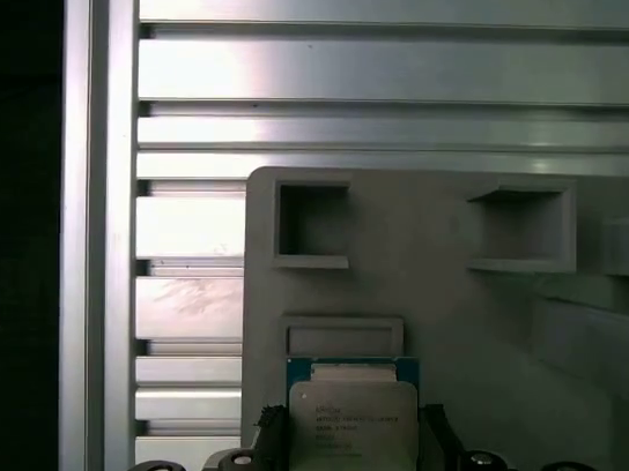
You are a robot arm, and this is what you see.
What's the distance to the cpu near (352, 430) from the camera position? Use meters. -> 0.150
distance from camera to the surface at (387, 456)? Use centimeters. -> 15.0
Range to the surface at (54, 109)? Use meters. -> 1.049
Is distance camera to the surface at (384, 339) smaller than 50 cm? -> yes
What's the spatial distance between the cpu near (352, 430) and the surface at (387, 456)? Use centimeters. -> 1.5
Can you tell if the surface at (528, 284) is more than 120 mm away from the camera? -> yes
